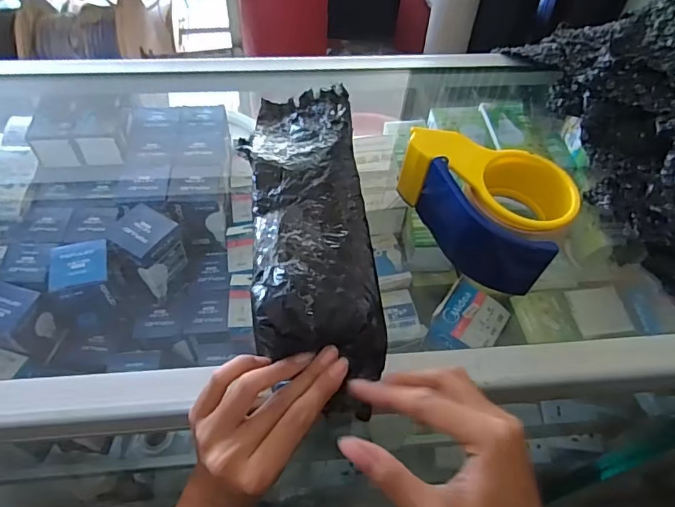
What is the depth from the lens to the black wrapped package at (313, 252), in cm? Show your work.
Opposite edges: (308, 89), (361, 420)
Actual size across the line of sight ≈ 24.1 cm
Size in the image = √((361 - 308)² + (420 - 89)²) = 335 px
Focal length ≈ 490 px
Distance from the camera = focal length × actual size / size in the image = 490 × 24.1 / 335 = 35.3 cm
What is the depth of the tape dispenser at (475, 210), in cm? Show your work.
Opposite edges: (400, 168), (577, 216)
Actual size across the line of sight ≈ 14.7 cm
Size in the image = √((577 - 400)² + (216 - 168)²) = 183 px
Distance from the camera = focal length × actual size / size in the image = 490 × 14.7 / 183 = 39.4 cm
